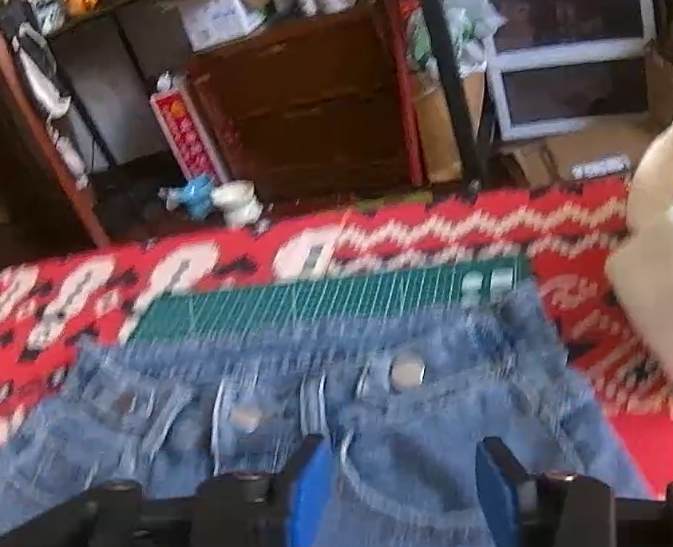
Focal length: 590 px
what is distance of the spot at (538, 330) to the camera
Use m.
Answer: Close to 0.293m.
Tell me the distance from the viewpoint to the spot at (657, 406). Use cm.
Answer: It's roughly 25.1cm from the lens.
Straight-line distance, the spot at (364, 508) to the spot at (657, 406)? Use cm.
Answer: Approximately 14.9cm.
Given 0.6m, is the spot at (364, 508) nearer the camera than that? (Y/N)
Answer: Y
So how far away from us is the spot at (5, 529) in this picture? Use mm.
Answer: Close to 304mm.
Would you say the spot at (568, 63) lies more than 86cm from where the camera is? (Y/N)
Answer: Y
